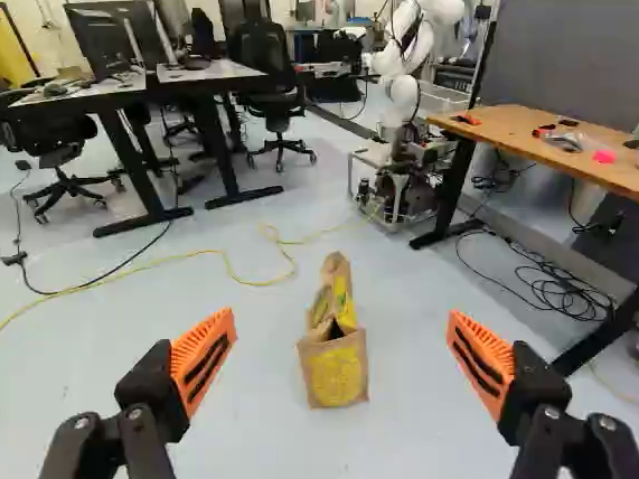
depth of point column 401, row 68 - 51.6 inches
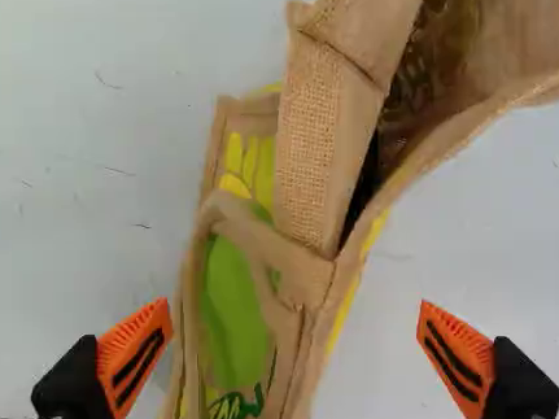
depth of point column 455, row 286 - 16.8 inches
